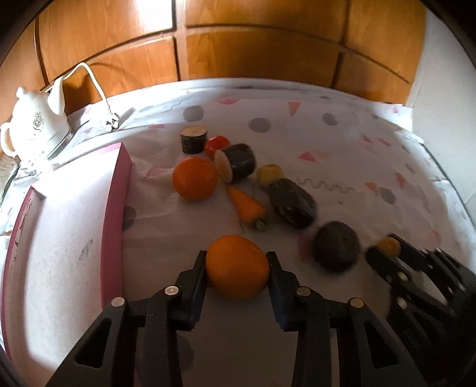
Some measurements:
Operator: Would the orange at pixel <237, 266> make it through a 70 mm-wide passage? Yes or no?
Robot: Yes
